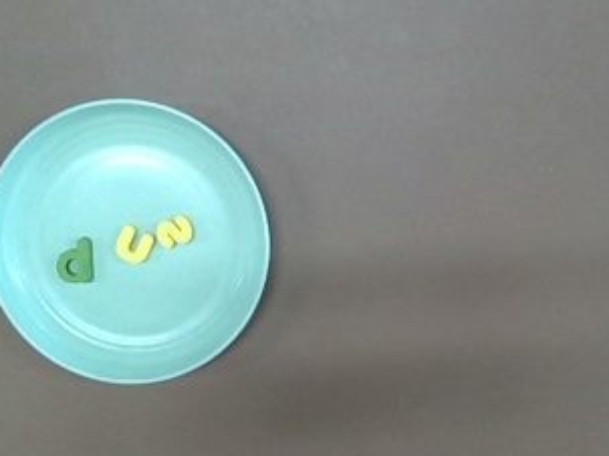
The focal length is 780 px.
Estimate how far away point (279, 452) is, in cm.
58.6
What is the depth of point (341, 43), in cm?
53.8
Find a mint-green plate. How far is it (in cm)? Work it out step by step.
Position in the image: (142, 309)
Opposite edges: (127, 99), (127, 382)
Apparent size = 382 - 99 = 283 px
Physical size: about 19.8 cm
Depth = focal length * physical size / apparent size = 780 * 19.8 / 283 = 54.6 cm
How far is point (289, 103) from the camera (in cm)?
54.5
